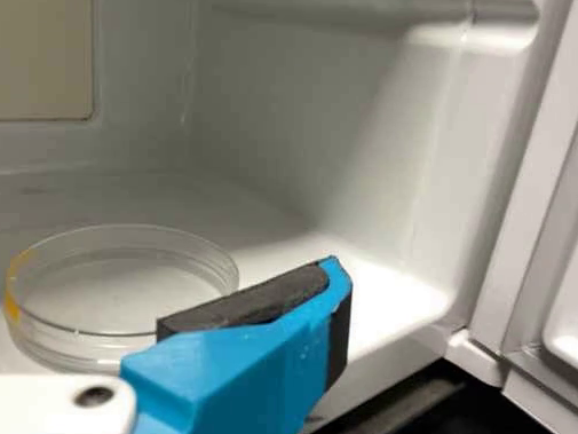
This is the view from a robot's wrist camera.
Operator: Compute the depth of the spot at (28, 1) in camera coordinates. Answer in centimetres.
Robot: 33.8 centimetres.
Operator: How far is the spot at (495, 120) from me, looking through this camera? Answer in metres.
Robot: 0.251 metres.
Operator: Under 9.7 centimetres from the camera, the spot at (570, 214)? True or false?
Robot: False.
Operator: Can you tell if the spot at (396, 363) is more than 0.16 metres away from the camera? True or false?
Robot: True.
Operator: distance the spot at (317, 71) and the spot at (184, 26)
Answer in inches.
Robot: 5.6 inches.
